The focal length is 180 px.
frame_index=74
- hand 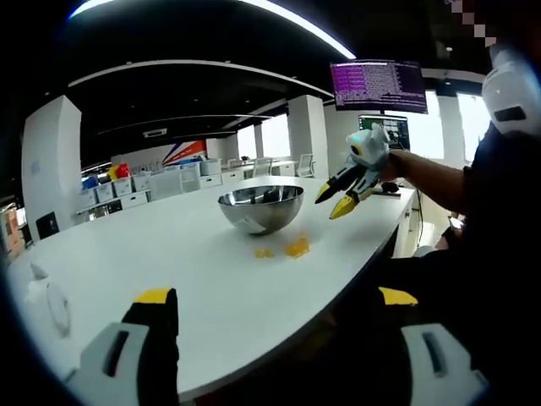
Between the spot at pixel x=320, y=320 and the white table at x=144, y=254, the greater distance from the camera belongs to the white table at x=144, y=254.
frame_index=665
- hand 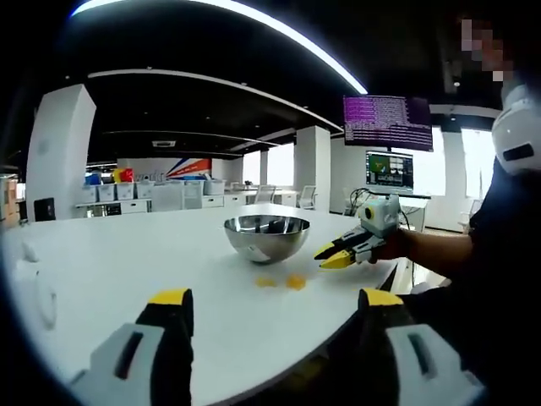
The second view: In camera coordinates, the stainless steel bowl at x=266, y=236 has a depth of 32 centimeters.
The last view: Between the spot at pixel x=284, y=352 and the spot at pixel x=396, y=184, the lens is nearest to the spot at pixel x=284, y=352.
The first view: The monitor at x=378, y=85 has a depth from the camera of 76 centimeters.
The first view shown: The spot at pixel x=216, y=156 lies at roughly 611 centimeters from the camera.
